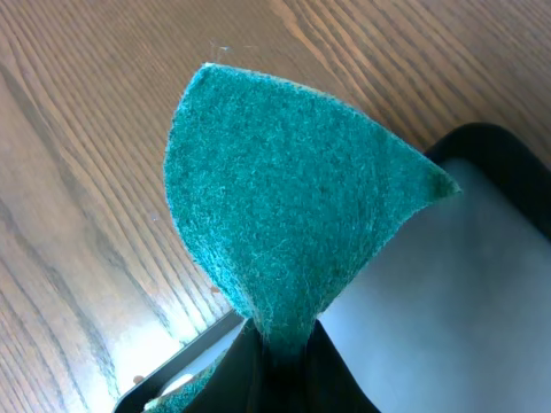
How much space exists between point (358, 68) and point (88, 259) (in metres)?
0.22

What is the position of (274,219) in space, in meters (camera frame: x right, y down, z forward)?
(0.000, 0.003, 0.082)

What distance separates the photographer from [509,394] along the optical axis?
0.20m

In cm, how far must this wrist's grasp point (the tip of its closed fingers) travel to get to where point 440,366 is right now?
16.1

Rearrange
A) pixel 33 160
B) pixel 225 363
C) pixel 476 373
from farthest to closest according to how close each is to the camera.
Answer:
1. pixel 33 160
2. pixel 476 373
3. pixel 225 363

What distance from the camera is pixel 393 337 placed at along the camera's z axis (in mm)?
217

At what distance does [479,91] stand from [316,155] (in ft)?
0.68

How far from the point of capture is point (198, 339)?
200 mm

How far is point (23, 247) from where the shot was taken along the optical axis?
0.833 ft

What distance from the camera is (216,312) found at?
0.764 ft

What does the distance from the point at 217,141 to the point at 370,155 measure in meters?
0.04

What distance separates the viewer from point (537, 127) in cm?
23.0

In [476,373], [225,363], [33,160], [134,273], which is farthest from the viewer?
[33,160]

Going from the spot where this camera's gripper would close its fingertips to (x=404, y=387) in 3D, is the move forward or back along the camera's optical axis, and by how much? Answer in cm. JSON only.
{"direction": "forward", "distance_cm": 11.7}

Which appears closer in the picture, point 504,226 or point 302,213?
point 302,213

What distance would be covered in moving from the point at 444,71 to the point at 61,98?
267 mm

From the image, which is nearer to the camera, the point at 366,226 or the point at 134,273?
the point at 366,226

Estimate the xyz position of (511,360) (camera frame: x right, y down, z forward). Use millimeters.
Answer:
(134, 88, 207)

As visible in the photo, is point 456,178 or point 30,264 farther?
point 30,264

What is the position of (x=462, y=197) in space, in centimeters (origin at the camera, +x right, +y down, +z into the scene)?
(11.4, -0.5, 22.5)

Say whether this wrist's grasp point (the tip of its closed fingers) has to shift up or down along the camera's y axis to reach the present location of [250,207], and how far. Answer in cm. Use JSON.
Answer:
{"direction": "up", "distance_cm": 3.4}

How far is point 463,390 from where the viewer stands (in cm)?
20.8

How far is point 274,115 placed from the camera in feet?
0.28

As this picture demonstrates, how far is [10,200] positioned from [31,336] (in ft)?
0.31

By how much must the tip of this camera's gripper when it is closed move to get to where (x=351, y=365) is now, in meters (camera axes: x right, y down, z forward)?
(0.044, 0.059, 0.122)

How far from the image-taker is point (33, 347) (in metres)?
0.24

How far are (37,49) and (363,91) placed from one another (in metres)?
0.24
